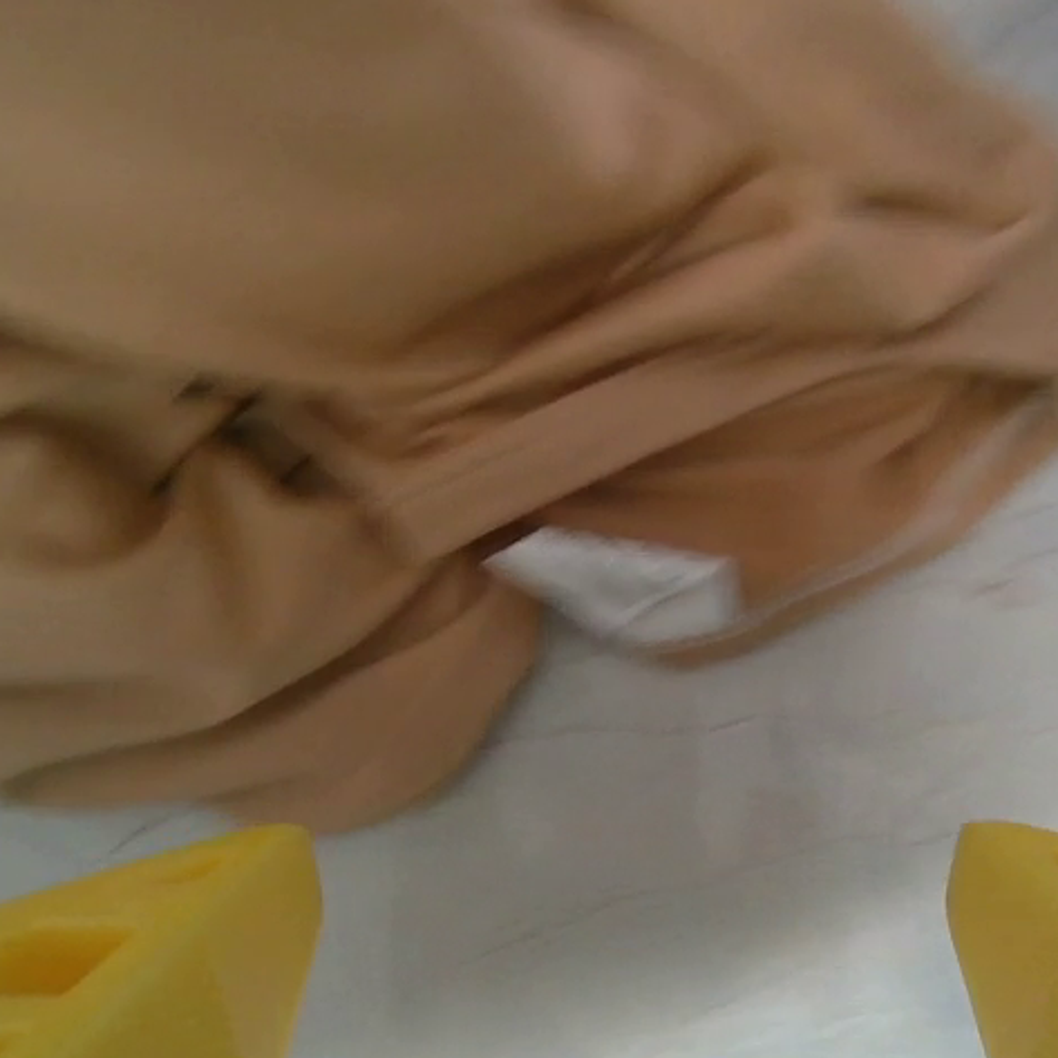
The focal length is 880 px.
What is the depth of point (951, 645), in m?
0.16
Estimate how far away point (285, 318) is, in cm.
11.0
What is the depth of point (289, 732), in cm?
14.0
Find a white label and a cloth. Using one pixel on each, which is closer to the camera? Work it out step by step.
White label: pixel (618, 587), depth ≈ 14.3 cm
Cloth: pixel (372, 336), depth ≈ 11.9 cm
Comparison: 11.9 < 14.3
Answer: cloth
